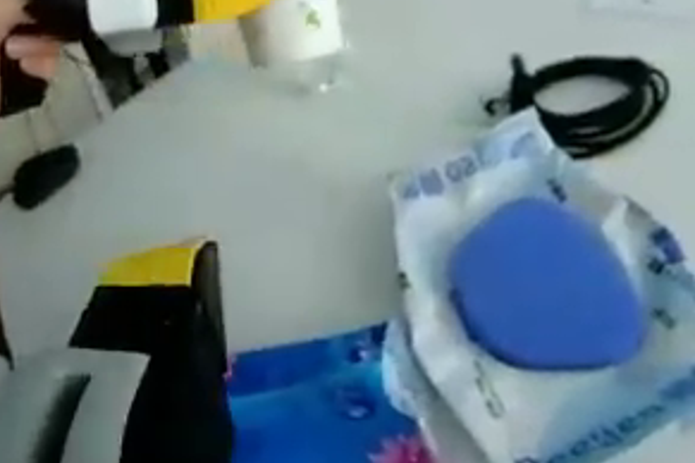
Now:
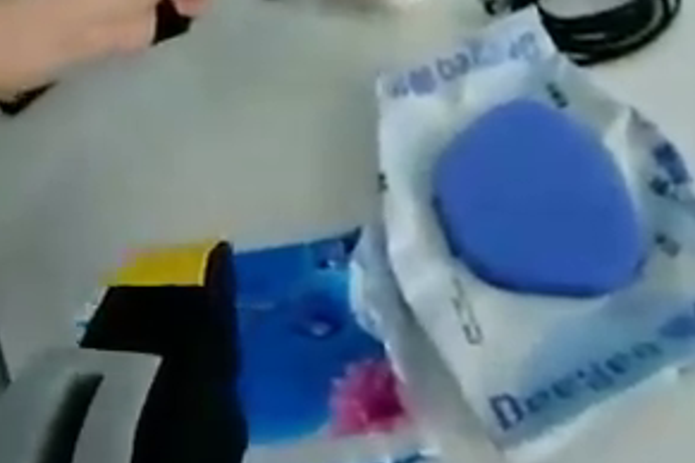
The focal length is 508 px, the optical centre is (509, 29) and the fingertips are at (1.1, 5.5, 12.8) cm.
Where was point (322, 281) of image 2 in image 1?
[358, 371]
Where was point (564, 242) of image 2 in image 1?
[572, 323]
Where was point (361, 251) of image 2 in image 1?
[390, 343]
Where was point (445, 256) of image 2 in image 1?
[465, 342]
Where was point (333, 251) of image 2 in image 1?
[362, 342]
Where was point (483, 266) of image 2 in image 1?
[500, 348]
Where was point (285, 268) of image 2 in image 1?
[322, 360]
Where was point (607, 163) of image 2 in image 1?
[607, 250]
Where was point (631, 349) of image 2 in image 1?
[637, 412]
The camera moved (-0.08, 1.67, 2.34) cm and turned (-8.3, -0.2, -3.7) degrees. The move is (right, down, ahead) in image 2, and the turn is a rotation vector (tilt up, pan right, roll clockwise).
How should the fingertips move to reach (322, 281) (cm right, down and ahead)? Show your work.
Same point in image 1: (358, 371)
Lens distortion: too large to triangulate
Estimated depth: about 14.1 cm
Right of the camera: about -6.0 cm
Down from the camera: about 8.2 cm
Offset = (right, down, depth) - fingertips = (-6.0, 8.2, 14.1) - (1.1, 5.5, 12.8) = (-7.1, 2.7, 1.3) cm
Between the fingers? no
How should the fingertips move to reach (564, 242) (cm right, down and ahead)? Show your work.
Same point in image 1: (572, 323)
Lens distortion: too large to triangulate
Estimated depth: about 18.1 cm
Right of the camera: about 2.1 cm
Down from the camera: about 8.1 cm
Offset = (right, down, depth) - fingertips = (2.1, 8.1, 18.1) - (1.1, 5.5, 12.8) = (1.0, 2.6, 5.3) cm
Between the fingers? no
